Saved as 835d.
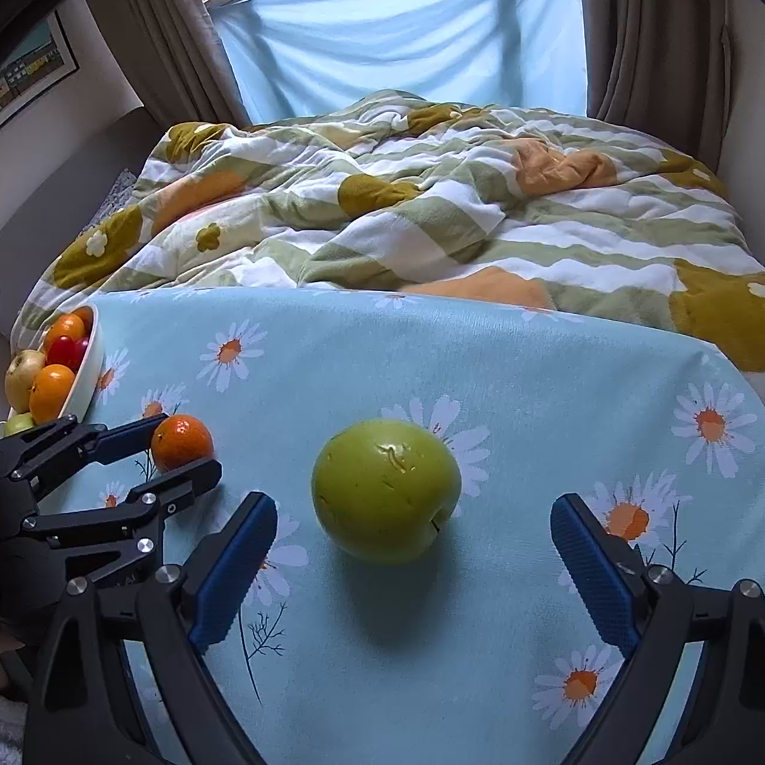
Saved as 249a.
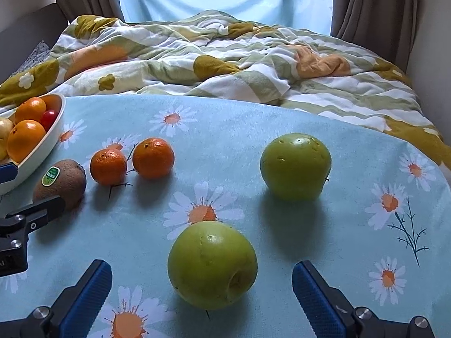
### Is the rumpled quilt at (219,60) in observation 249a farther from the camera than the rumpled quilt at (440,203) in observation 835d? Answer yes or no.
Yes.

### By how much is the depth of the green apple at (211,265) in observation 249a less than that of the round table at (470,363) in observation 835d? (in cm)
6.9 cm.

